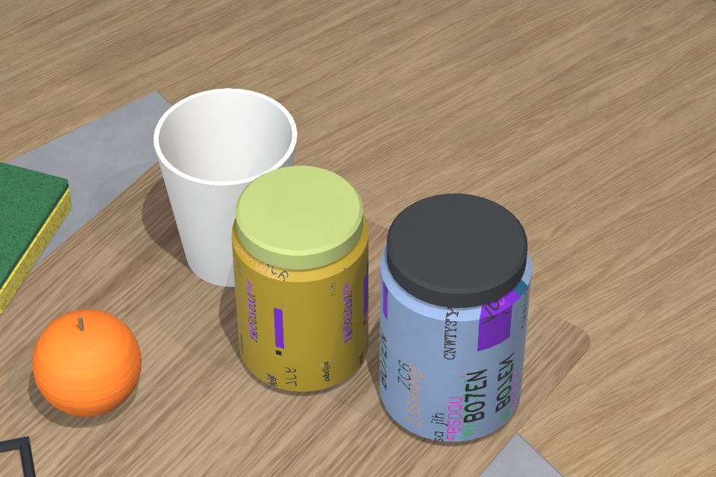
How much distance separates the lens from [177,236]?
123.6cm

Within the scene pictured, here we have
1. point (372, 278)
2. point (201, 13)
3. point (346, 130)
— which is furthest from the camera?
point (201, 13)

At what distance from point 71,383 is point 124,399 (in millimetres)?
37

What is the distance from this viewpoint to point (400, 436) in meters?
1.12

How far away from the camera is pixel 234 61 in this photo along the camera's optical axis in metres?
2.32

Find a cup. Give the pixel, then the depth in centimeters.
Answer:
[218, 153], 121.0 centimeters

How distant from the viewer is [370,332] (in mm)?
1178

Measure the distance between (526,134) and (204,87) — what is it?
0.38 metres

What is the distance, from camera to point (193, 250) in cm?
119.0

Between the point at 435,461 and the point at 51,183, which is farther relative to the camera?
the point at 51,183

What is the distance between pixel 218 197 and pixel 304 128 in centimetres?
110.3

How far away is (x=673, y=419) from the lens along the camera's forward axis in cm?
192.9

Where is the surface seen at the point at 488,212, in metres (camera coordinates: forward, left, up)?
(1.068, -0.072, 0.015)

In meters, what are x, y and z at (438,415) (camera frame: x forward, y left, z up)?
(1.096, -0.046, -0.100)

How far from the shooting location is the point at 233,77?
229.5cm

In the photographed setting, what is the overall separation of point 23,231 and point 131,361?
0.14 metres

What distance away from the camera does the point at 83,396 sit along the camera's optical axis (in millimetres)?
1098

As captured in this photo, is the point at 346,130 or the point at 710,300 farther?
the point at 346,130
